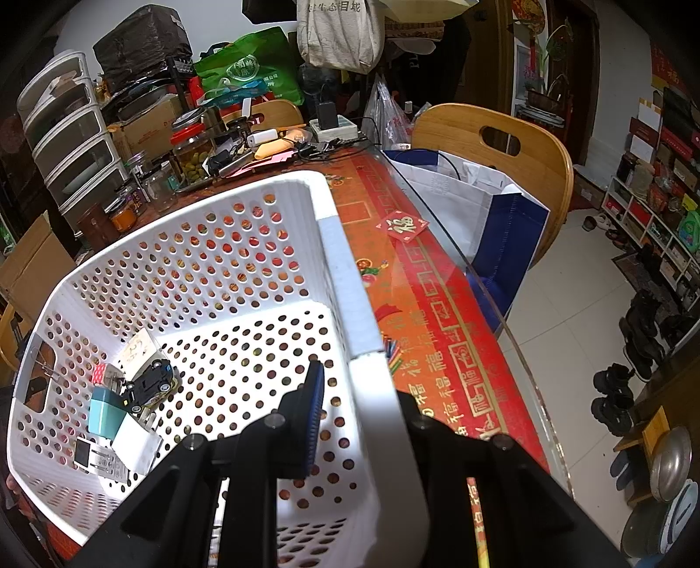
Prompt: How much larger is the depth of the surface at (533, 109) than that of the surface at (364, 171) in mm? A rough figure will do.
Response: approximately 791 mm

Prompt: distance camera the surface at (236, 374)
Measure in mm. A rough figure will do.
Response: approximately 224 mm

Prompt: Measured from the camera, is the surface at (449, 121) farther than the surface at (493, 339)?
Response: yes

Prompt: Roughly how far is the surface at (236, 374) from the surface at (390, 167) in the actual scene in mm? A rough figure will do.
Response: approximately 454 mm

Prompt: Estimate, in the real 3D scene, the distance from the surface at (493, 339) to the surface at (449, 121). Measure in mm. A rough figure will do.
Response: approximately 595 mm

Prompt: Which is nearer to us in this shot, the surface at (545, 278) or the surface at (390, 167)?
Response: the surface at (390, 167)

